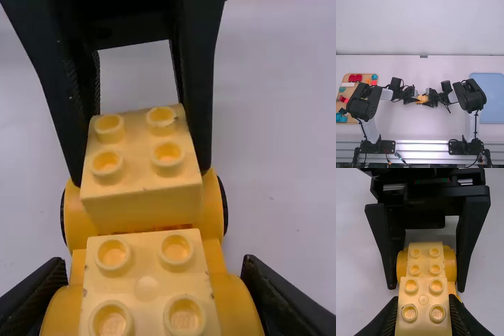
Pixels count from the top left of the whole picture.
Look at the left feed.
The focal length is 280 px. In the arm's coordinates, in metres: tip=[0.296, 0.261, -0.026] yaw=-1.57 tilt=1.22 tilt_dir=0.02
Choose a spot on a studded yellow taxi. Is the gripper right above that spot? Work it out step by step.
Studded yellow taxi: at (144, 211)
Going straight down, the gripper lands at: (152, 271)
Offset right in the picture ≈ 0.000 m
Offset up in the picture ≈ 0.005 m
Picture right, in the arm's axes = (cos(yaw), sin(yaw)) = (cos(-1.57), sin(-1.57)) = (0.001, -1.000)
Picture up, in the arm's axes = (-sin(yaw), cos(yaw)) = (1.000, 0.001)
Move = offset right × picture right + offset up × picture up = 0.000 × (0.001, -1.000) + 0.005 × (1.000, 0.001) = (0.005, 0.000) m
Target = tip + move = (0.296, 0.261) + (0.005, 0.000) = (0.301, 0.261) m
Length of the move = √(0.005² + 0.000²) = 0.005 m
Lined up (within 0.02 m)? 0.005 < 0.02, so yes
